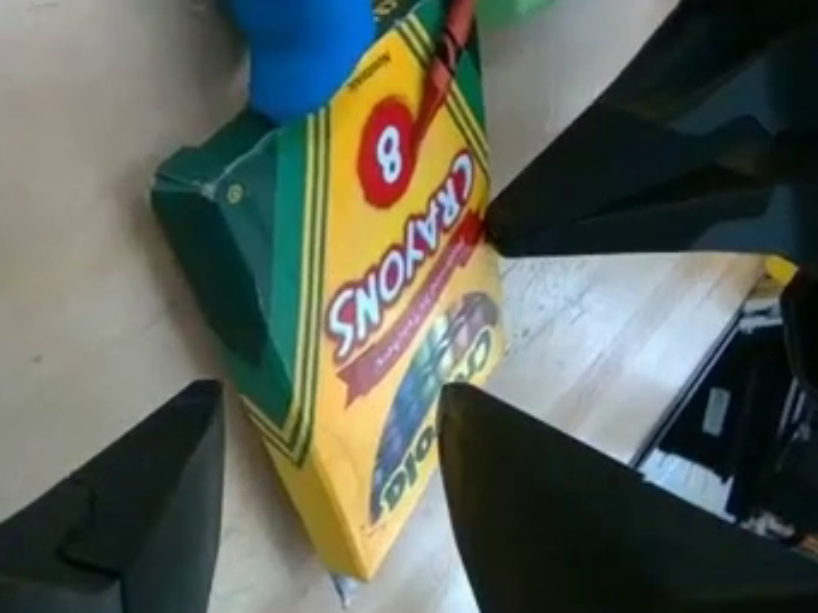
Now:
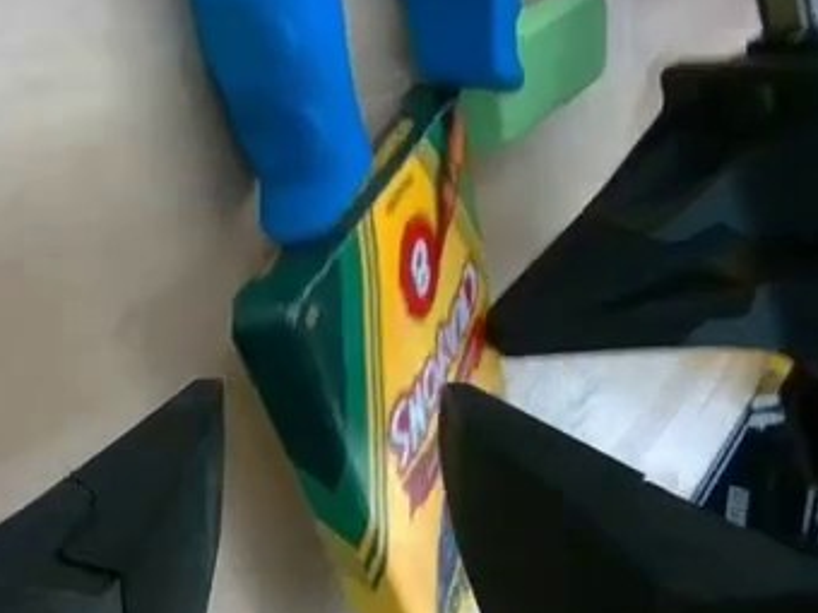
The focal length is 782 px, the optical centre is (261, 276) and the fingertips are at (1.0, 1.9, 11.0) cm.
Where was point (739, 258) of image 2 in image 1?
[759, 155]
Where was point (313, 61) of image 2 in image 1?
out of view
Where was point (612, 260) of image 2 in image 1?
[624, 154]
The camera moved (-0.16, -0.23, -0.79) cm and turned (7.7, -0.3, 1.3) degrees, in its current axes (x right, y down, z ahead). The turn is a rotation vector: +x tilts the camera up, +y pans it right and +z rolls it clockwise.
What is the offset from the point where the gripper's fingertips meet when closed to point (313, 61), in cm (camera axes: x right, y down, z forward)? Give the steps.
Match in image 1: out of view, so can't triangulate
Depth ≈ 10.4 cm
Right of the camera = (x − centre x) × depth / focal length = (313 − 261) × 10.4 / 782 = 0.7 cm
Down from the camera = (y − centre y) × depth / focal length = (61 − 276) × 10.4 / 782 = -2.9 cm
Offset = (right, down, depth) − fingertips = (0.7, -2.9, 10.4) − (1.0, 1.9, 11.0) = (-0.3, -4.8, -0.6) cm
Is that point where the fingertips would close? no
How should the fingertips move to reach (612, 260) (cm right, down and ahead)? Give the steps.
Match in image 1: (624, 154)
Lens distortion: small, but the parallax is too slight for a reliable depth
Depth ≈ 16.4 cm
Right of the camera = (x − centre x) × depth / focal length = (612 − 261) × 16.4 / 782 = 7.4 cm
Down from the camera = (y − centre y) × depth / focal length = (260 − 276) × 16.4 / 782 = -0.3 cm
Offset = (right, down, depth) − fingertips = (7.4, -0.3, 16.4) − (1.0, 1.9, 11.0) = (6.4, -2.2, 5.4) cm
Is that point where the fingertips would close? no
